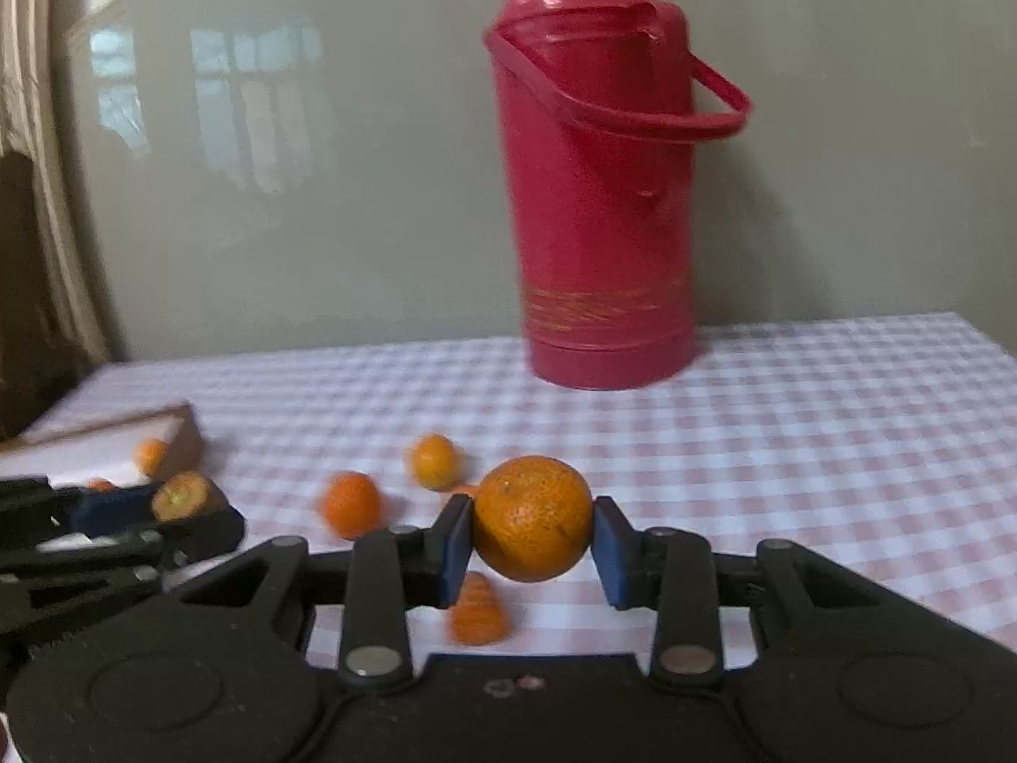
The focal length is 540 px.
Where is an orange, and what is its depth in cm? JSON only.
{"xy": [531, 504], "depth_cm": 13.2}
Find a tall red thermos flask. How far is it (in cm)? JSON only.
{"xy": [595, 68], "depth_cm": 31.9}
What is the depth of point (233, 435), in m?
0.42
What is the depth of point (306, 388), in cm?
49.0
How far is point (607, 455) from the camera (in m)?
0.34
